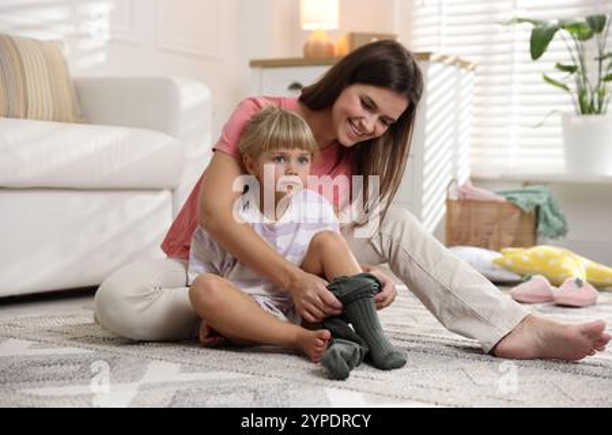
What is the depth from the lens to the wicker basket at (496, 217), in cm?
335.7
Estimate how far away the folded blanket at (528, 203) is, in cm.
330.1
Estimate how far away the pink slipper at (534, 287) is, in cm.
246.3
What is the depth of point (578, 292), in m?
2.40
